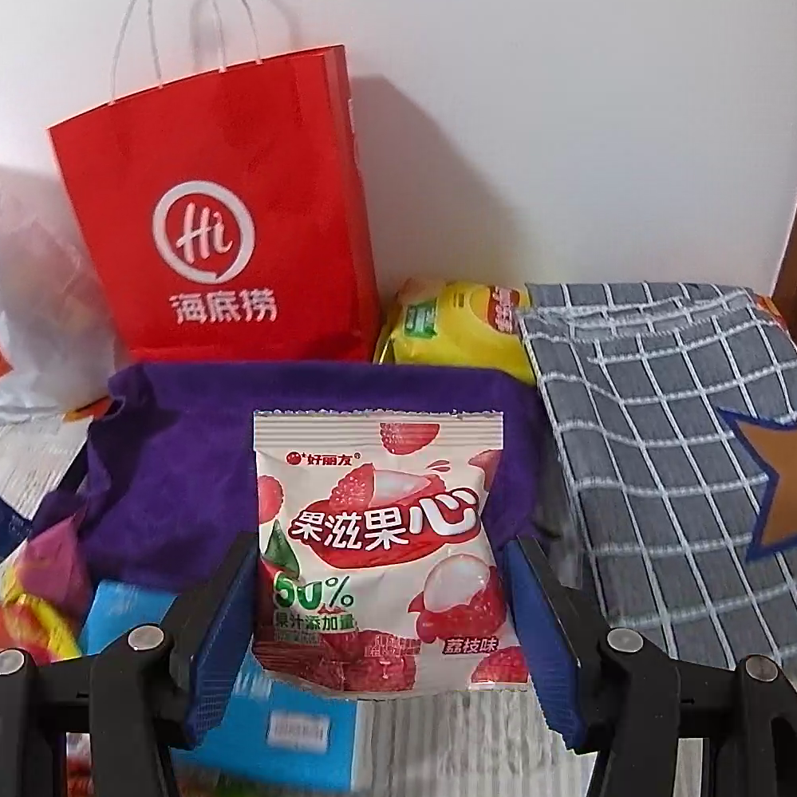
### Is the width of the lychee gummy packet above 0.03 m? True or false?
True.

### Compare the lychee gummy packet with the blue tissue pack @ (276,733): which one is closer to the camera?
The lychee gummy packet.

